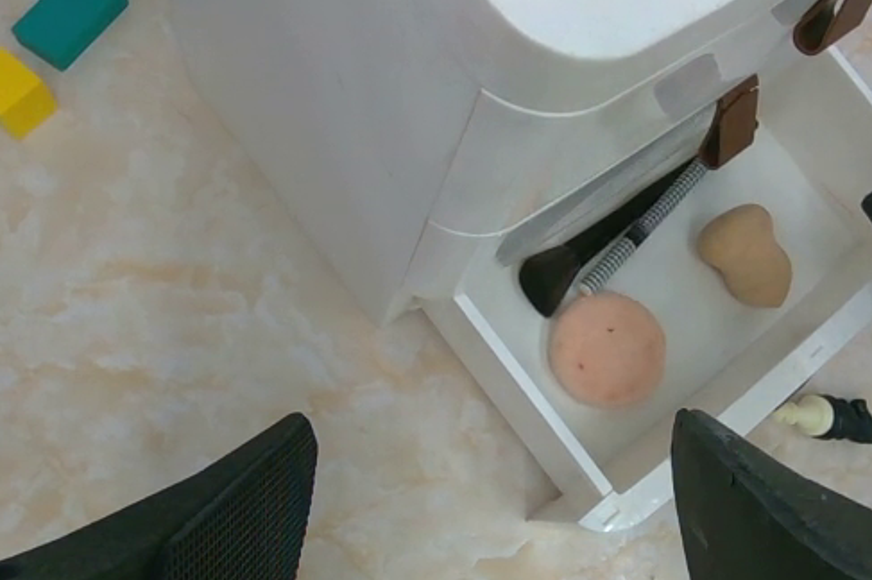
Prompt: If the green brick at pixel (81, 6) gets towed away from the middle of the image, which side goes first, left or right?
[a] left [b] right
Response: a

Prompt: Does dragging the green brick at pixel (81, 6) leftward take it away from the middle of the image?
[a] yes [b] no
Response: a

